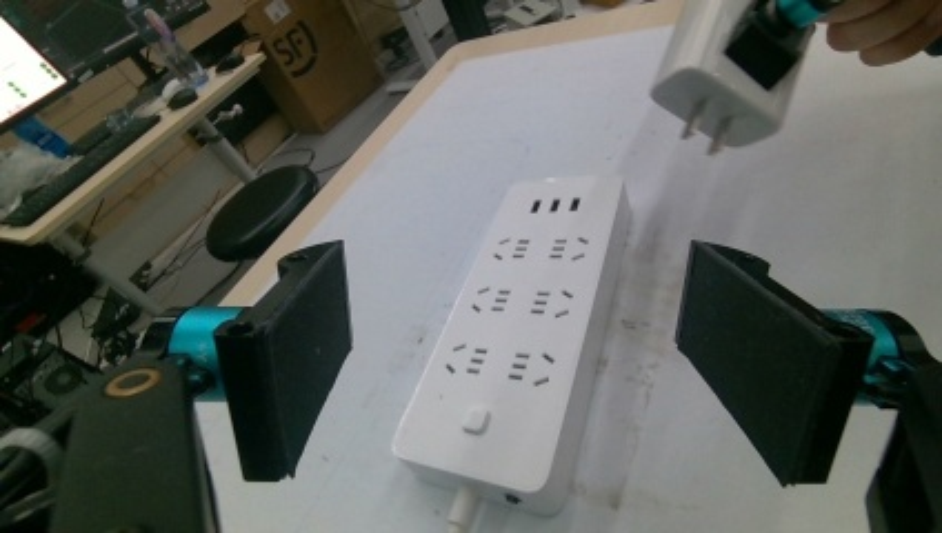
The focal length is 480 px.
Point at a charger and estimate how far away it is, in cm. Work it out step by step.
Location: (725, 67)
Endpoints: (668, 43), (794, 86)
Size in the image = sqrt((794 - 668)^2 + (86 - 43)^2) = 133 px
True size ≈ 4.8 cm
Depth = focal length * true size / size in the image = 480 * 4.8 / 133 = 17.3 cm
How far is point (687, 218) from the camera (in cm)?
31.6
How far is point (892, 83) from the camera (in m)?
0.33
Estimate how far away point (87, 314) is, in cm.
205.6
